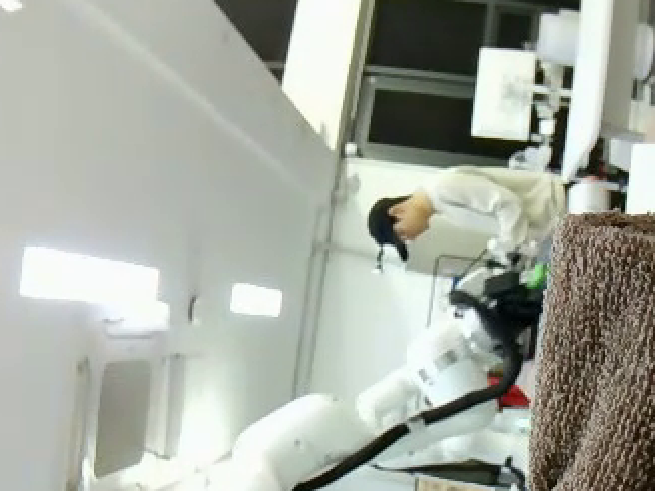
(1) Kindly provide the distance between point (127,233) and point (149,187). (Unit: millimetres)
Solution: approx 260 mm
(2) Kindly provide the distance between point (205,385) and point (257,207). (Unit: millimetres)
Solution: approx 1201 mm
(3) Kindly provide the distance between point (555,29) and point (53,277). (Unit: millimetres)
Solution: approx 3452 mm
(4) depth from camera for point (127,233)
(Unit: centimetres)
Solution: Around 313.7 cm.
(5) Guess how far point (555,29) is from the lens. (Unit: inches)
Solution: About 176.3 in from the camera.
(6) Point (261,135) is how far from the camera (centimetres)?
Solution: 458.2 cm from the camera.
